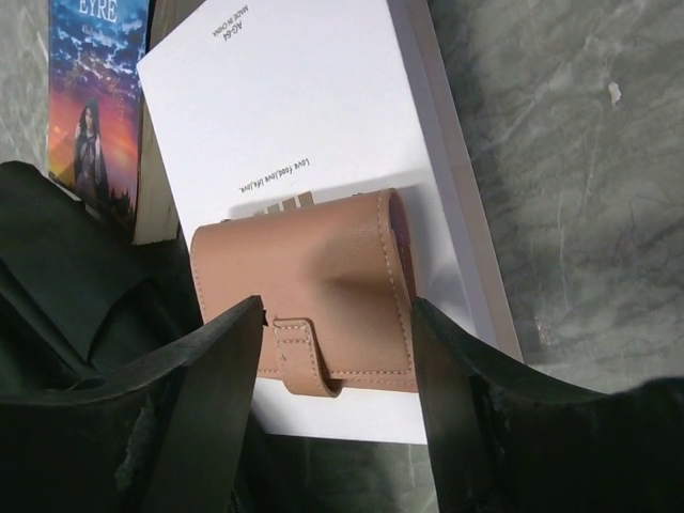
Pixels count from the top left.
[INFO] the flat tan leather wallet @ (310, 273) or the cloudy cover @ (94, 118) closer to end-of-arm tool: The flat tan leather wallet.
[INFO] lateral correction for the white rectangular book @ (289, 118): Left.
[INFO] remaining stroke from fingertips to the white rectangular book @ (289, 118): 8.1 cm.
